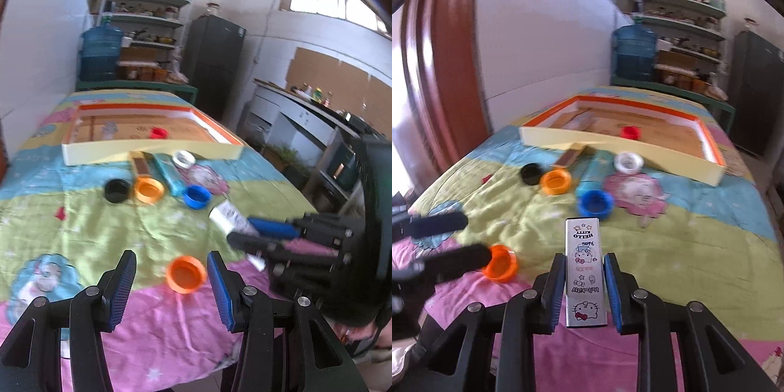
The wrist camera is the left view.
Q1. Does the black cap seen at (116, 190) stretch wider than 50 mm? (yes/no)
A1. no

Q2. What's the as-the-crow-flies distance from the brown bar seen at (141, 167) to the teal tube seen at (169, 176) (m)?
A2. roughly 0.036 m

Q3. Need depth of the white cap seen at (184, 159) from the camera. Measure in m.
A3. Roughly 0.283 m from the viewpoint.

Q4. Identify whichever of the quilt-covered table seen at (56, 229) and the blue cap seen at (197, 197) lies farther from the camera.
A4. The farther one is the blue cap.

